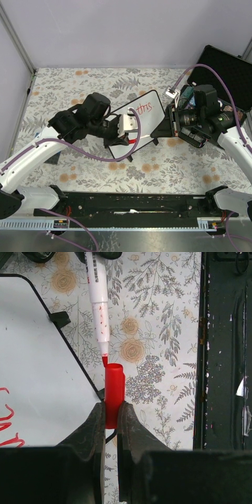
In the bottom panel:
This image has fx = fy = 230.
Q1. Which is the more faraway one, the red marker cap at [114, 386] or pixel [161, 331]?
A1. Pixel [161, 331], it's more distant.

Q2. Now find how far the red marker cap at [114, 386] is from pixel [161, 331].
A2. My estimate is 271 mm.

Q3. Relative to the camera, is pixel [212, 295] nearer than pixel [18, 420]? Reply YES or NO.
A3. NO.

Q4. distance from camera to the black rail at [237, 357]?
A4. 379 mm, roughly.

Q5. When you look at this picture and think about how far things are from the camera, which would you say is nearer, pixel [192, 396] or pixel [42, 371]?
A5. Closer: pixel [42, 371]

Q6. Compute the depth of pixel [249, 428] in camera coordinates.
A6. About 369 mm.

Q7. How far away from the viewer does pixel [91, 310] sit?
A7. 390 mm.

Q8. Pixel [18, 420] is how far from the black rail at [237, 357]?
A8. The distance is about 343 mm.

